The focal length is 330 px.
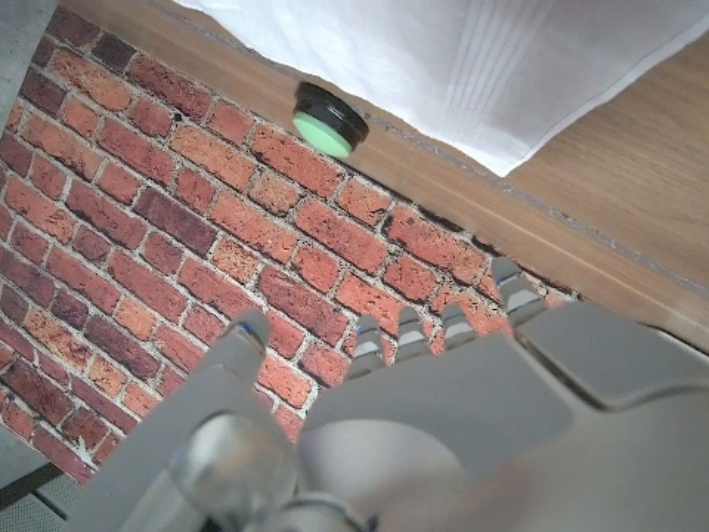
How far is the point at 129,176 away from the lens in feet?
2.212

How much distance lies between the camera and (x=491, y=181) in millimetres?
307

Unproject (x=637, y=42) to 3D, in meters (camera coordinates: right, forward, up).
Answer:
(0.099, 0.117, 0.072)

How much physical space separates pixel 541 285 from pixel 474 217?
199 millimetres

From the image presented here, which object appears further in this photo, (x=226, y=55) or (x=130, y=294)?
(x=130, y=294)

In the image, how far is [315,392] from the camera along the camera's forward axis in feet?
2.010

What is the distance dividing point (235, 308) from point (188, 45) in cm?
39.4

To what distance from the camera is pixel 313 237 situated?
0.612 meters

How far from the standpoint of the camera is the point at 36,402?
28.52 inches

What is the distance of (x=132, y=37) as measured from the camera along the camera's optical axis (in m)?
0.606

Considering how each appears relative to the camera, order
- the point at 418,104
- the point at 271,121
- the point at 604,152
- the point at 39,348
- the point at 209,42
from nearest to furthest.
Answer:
the point at 604,152 < the point at 418,104 < the point at 209,42 < the point at 271,121 < the point at 39,348

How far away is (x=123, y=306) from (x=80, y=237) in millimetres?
165

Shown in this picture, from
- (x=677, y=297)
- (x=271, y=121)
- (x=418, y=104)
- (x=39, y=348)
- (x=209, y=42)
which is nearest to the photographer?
(x=418, y=104)

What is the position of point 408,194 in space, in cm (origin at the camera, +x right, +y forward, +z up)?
(8.8, 54.0, 10.7)

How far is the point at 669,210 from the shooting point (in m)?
0.198

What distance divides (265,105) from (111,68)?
40.9cm

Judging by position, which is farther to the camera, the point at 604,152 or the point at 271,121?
the point at 271,121

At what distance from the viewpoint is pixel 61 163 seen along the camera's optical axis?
27.49 inches

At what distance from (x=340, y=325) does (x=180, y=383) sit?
349 mm

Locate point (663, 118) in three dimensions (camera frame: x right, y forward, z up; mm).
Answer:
(132, 141, 58)

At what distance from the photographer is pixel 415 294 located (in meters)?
0.583

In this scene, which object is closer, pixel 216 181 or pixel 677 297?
pixel 677 297

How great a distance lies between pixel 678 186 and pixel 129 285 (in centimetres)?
81.0
